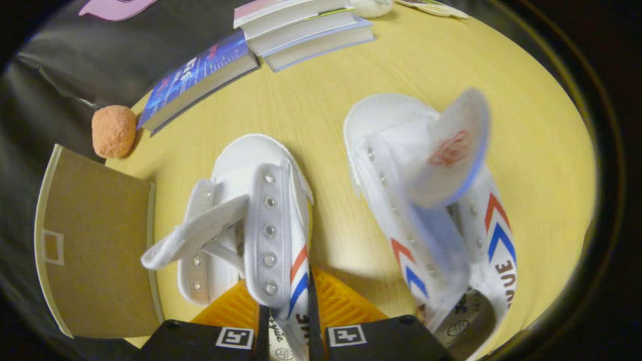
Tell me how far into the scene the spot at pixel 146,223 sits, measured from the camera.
It's about 21.8 centimeters away.
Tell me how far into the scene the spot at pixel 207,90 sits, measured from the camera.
It's about 28.9 centimeters away.
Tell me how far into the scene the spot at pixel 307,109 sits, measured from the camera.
It's about 22.4 centimeters away.
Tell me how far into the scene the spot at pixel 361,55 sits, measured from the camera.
It's about 23.8 centimeters away.
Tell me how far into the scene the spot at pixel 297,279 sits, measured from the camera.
It's about 10.9 centimeters away.
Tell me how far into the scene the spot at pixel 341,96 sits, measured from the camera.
It's about 21.9 centimeters away.
